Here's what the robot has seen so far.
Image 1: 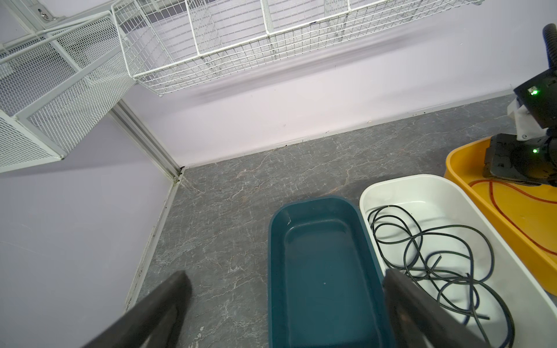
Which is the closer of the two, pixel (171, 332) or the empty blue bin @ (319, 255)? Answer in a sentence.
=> Pixel (171, 332) is closer.
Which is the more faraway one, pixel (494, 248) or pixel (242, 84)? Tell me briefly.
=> Pixel (242, 84), by depth.
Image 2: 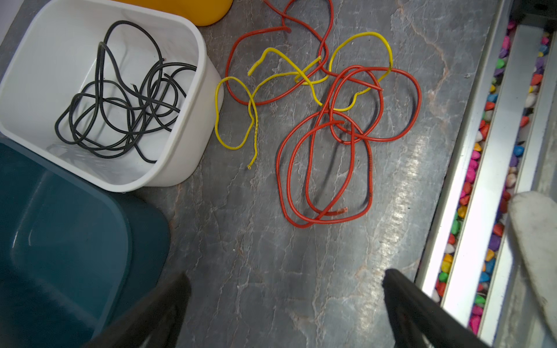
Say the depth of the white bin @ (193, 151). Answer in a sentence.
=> The camera is 20.2 cm from the white bin @ (193, 151).
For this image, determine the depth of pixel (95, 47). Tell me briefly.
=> 27.2 cm from the camera.
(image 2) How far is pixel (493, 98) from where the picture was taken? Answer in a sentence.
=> Its depth is about 18.9 cm.
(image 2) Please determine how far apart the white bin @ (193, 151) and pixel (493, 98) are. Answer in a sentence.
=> I'd say 30.0 cm.
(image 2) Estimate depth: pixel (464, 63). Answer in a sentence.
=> The camera is 19.4 cm from pixel (464, 63).
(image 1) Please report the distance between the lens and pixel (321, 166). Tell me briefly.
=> Roughly 51.2 cm.
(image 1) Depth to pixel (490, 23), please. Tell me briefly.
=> Estimated at 44.4 cm.
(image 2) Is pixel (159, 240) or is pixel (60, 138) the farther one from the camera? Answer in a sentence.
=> Pixel (60, 138), it's more distant.
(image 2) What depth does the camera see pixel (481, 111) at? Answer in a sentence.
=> It's about 18.7 cm away.
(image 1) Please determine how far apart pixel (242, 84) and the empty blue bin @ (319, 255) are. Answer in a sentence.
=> The distance is about 42.2 cm.
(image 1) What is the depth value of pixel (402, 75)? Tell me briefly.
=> 51.0 cm from the camera.
